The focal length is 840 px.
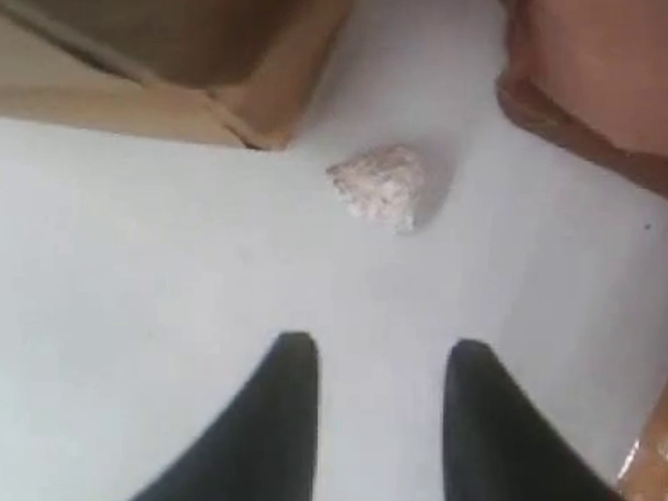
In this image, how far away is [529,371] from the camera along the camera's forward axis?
0.196 m

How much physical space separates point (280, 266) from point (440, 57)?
0.063 metres

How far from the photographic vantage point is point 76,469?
196mm

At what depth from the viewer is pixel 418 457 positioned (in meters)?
0.194

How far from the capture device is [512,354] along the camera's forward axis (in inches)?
7.76

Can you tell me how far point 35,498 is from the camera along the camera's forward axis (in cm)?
19.6

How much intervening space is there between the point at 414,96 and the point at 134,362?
0.296 feet

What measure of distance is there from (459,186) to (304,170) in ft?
0.122

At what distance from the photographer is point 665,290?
0.632ft

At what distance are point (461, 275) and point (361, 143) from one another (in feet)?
0.130

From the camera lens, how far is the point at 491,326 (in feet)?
0.650

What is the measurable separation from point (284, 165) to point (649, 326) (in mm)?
93

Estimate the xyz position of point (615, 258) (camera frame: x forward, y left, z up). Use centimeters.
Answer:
(19.5, -6.6, -0.2)

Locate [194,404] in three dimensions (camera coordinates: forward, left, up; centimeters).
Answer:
(19.8, 3.1, -3.5)

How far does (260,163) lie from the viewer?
7.96 inches

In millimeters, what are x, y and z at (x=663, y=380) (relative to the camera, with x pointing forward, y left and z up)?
(192, -75, -30)

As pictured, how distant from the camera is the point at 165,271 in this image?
7.92 inches
